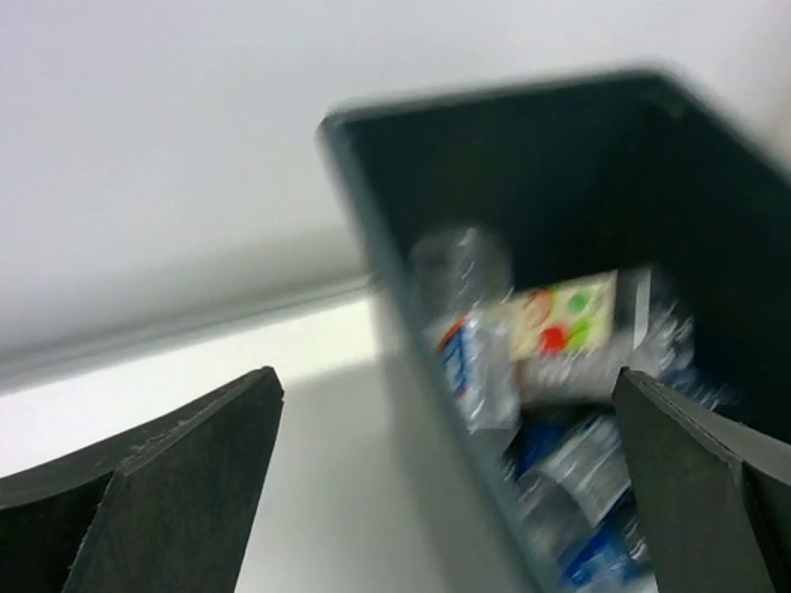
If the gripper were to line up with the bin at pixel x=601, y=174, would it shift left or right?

Right

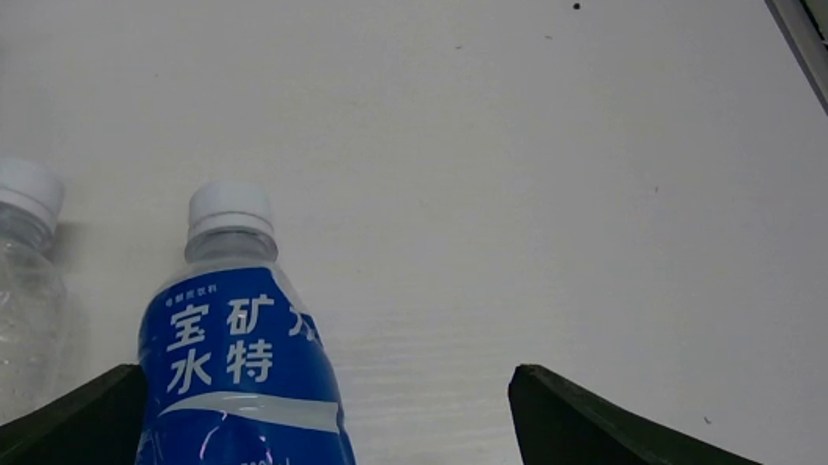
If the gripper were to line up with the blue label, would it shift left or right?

Left

